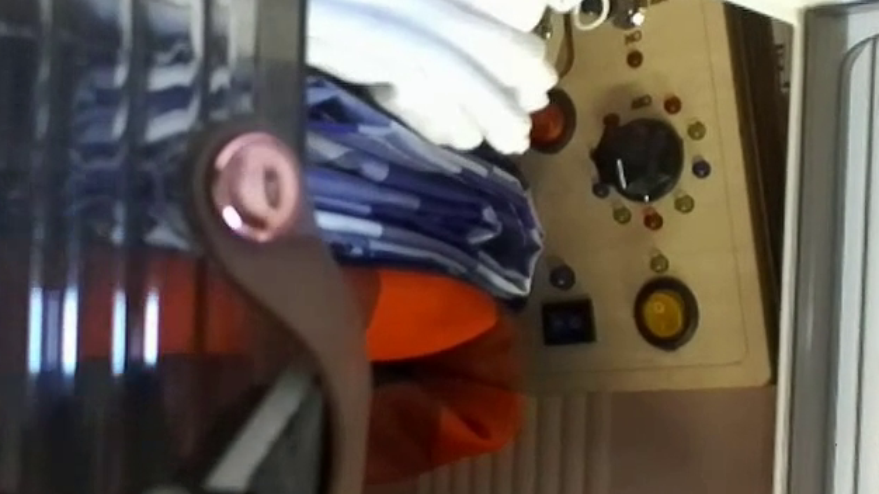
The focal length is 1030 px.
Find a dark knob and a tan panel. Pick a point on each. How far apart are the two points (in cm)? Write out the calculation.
Dark knob: at (640, 157), depth ≈ 34.1 cm
Tan panel: at (706, 334), depth ≈ 32.8 cm
Difference in the image plane ≈ 6.0 cm
Depth difference = 34.1 − 32.8 = 1.3 cm
Straight-line distance = √(difference in the image plane² + depth difference²) = √(6.0² + 1.3²) = 6.1 cm
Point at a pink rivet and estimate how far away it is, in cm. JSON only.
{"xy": [260, 187], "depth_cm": 16.6}
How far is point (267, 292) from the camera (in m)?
0.161
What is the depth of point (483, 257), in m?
0.328
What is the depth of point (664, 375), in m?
0.342
